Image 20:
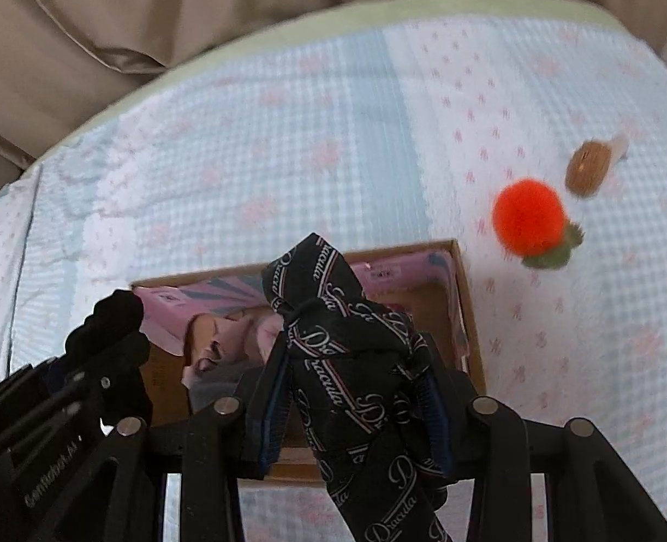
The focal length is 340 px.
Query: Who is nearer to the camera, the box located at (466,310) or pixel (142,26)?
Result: box located at (466,310)
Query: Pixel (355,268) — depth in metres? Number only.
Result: 0.253
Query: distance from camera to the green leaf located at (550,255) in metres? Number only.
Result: 0.274
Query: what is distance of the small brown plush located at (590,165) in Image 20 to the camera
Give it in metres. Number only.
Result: 0.252
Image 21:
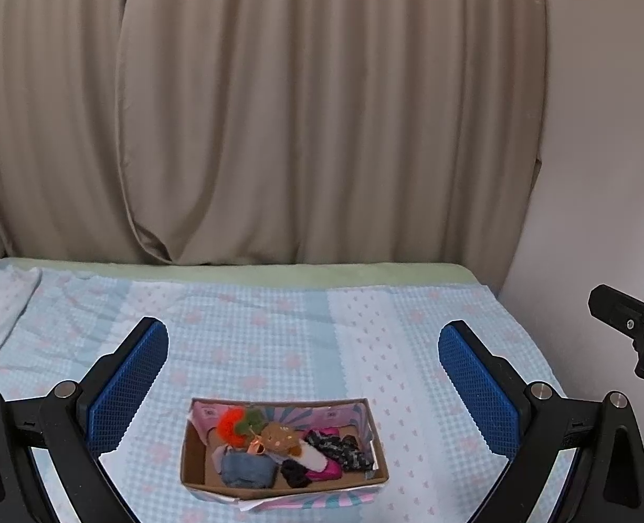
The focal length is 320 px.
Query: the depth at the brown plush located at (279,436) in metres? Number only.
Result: 0.502
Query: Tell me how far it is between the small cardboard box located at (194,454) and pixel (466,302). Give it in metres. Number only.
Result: 0.846
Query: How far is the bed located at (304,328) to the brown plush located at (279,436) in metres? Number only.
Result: 0.341
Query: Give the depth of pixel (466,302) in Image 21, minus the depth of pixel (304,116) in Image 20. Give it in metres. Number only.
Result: 0.526
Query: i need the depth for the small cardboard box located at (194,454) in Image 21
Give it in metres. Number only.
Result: 0.450
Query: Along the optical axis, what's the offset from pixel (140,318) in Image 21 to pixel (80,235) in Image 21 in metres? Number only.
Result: 0.145
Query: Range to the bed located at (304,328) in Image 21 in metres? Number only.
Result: 0.814
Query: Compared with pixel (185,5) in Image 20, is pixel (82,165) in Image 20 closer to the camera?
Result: no
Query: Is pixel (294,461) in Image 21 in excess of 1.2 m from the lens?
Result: no
